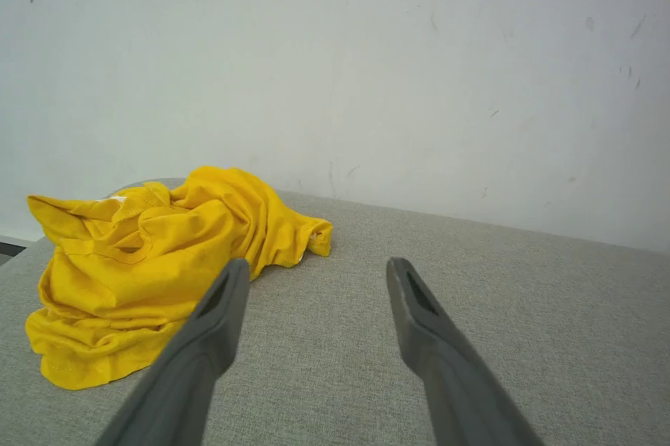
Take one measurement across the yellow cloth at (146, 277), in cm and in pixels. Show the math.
Actual size ~ 22.8 cm
Edge pixels: (39, 295), (329, 247)
Size in pixels = sqrt((329 - 39)**2 + (295 - 247)**2) = 294 px
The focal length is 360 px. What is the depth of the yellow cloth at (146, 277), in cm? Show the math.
Depth = focal length * actual size / size in pixels = 360 * 22.8 / 294 = 27.9 cm
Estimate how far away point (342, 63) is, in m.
0.54
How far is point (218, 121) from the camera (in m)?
0.61
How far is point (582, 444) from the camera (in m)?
0.21
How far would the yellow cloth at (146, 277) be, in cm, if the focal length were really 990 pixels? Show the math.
Depth = focal length * actual size / size in pixels = 990 * 22.8 / 294 = 76.8 cm
